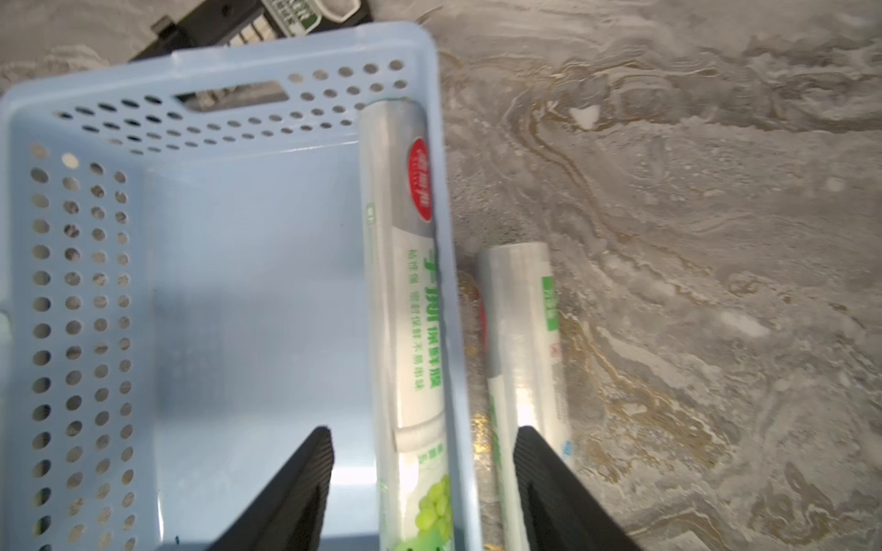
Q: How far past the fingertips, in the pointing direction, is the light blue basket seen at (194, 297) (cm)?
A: It's 13.9 cm.
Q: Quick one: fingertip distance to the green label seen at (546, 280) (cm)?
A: Estimated at 13.0 cm.
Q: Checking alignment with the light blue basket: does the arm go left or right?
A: Left!
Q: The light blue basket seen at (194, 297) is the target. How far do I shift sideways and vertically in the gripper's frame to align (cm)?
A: Go 18.2 cm to the left and 3.4 cm down.
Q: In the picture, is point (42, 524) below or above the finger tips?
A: In the picture, point (42, 524) is below the finger tips.
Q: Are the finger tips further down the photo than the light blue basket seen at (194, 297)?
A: Yes.
